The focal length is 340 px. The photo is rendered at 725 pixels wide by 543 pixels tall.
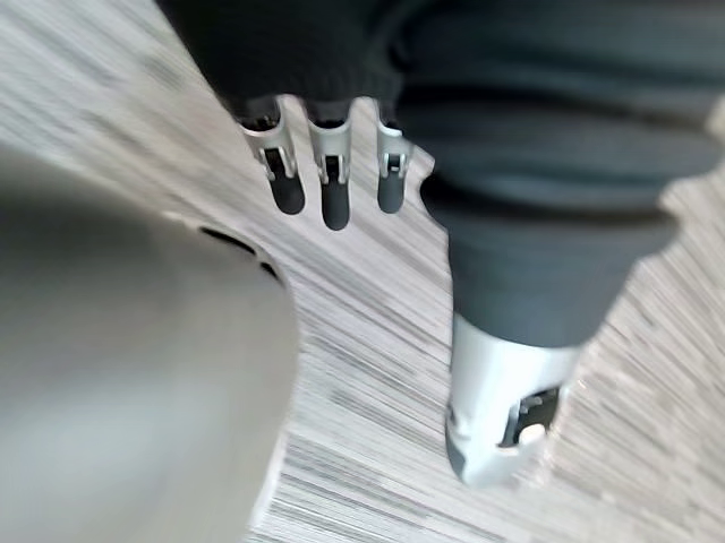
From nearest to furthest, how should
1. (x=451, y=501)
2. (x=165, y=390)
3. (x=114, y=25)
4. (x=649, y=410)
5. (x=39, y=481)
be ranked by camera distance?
(x=39, y=481) < (x=165, y=390) < (x=114, y=25) < (x=451, y=501) < (x=649, y=410)

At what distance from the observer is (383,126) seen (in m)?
0.127

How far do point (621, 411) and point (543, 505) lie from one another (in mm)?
376

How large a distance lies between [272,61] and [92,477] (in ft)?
0.307

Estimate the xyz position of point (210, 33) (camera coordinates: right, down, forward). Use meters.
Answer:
(-0.029, -0.045, 0.062)

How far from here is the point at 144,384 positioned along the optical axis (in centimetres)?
8.4

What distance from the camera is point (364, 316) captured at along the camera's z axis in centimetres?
63.6

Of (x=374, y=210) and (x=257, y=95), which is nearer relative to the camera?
(x=257, y=95)

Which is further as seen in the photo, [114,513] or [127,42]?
[127,42]

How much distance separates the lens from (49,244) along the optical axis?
0.081m

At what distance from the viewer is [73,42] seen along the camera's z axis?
472 millimetres

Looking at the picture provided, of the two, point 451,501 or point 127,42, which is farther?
point 451,501

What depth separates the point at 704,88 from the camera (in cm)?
4.5

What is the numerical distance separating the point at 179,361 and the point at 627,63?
0.110 metres

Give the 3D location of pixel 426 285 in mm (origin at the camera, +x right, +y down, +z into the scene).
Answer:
(113, 10, 704)

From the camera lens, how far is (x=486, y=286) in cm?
6.4

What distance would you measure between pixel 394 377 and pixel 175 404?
59.3 centimetres

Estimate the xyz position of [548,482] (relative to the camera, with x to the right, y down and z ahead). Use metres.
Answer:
(0.420, 0.480, 0.811)

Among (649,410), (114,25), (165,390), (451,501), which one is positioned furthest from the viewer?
(649,410)

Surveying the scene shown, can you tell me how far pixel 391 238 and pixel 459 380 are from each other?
611 mm

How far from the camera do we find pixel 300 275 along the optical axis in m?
0.588

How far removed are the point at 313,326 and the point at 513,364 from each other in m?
0.544

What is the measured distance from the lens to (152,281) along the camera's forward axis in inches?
3.75
